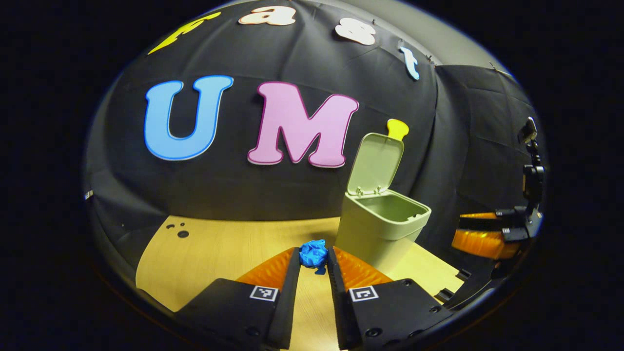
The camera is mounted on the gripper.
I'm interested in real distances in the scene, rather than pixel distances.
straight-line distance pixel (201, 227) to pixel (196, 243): 10.5cm
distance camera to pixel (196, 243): 39.1cm
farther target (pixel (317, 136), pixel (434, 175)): pixel (434, 175)
